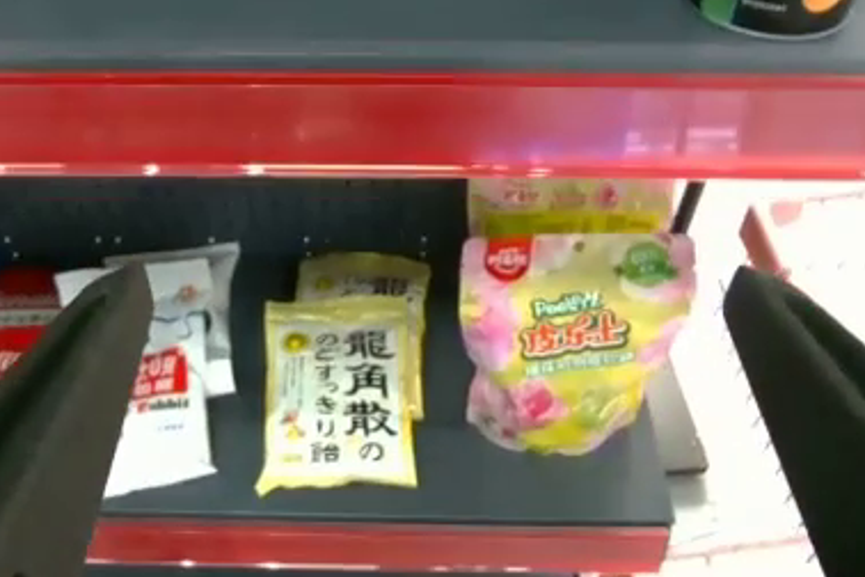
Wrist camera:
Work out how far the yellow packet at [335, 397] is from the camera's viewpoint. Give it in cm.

Around 65 centimetres.

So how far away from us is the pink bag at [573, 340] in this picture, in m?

Around 0.56 metres.

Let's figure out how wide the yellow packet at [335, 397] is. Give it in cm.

Around 12 centimetres.

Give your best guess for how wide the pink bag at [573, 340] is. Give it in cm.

Around 15 centimetres.

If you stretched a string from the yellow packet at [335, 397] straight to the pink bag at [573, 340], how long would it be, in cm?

Around 21 centimetres.

